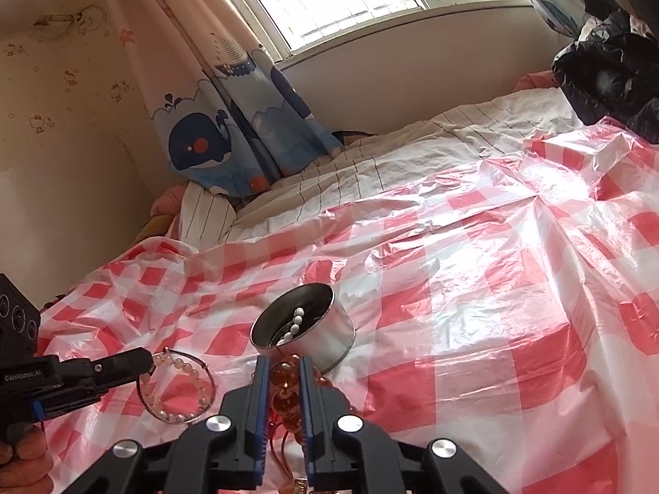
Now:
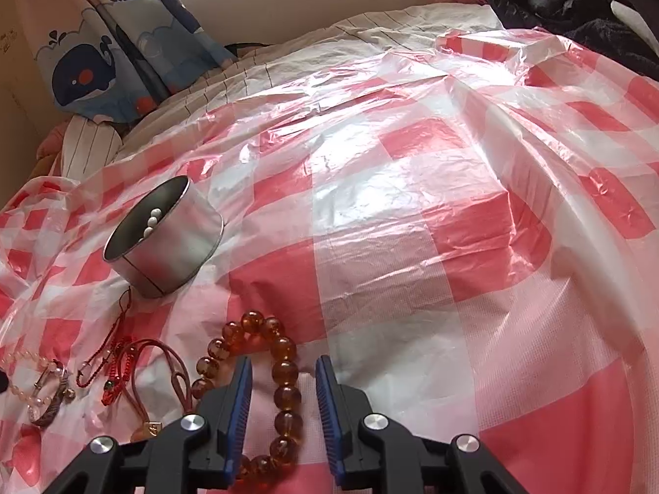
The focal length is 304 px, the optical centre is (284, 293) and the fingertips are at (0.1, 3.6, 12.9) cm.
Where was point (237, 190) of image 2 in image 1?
[366, 300]
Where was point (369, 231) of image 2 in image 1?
[473, 355]
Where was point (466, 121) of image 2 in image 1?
[548, 253]
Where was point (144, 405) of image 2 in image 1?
[289, 466]
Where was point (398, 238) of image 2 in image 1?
[492, 362]
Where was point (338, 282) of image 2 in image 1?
[449, 390]
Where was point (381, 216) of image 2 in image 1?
[482, 344]
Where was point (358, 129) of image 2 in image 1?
[466, 257]
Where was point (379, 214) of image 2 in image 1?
[481, 342]
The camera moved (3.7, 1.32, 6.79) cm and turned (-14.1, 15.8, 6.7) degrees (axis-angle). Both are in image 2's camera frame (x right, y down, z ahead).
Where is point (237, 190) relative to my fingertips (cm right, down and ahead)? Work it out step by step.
In image 1: (366, 300)
Lens distortion: too large to triangulate
Depth by eye ≈ 25.7 cm
Right of the camera ≈ -4.2 cm
Down from the camera ≈ -9.1 cm
From the fingertips = (right, down, depth) - fingertips = (-4.2, -9.1, 25.7) - (0.1, 3.6, 12.9) = (-4.3, -12.7, 12.8) cm
If I closed now, would that point be between the fingertips? no
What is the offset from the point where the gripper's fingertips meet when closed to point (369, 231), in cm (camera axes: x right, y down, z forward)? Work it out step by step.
In image 1: (473, 355)
Lens distortion: too large to triangulate
Depth by eye ≈ 14.6 cm
Right of the camera ≈ 4.3 cm
Down from the camera ≈ -3.1 cm
From the fingertips = (right, down, depth) - fingertips = (4.3, -3.1, 14.6) - (0.1, 3.6, 12.9) = (4.2, -6.7, 1.7) cm
If I closed now, would that point be between the fingertips? no
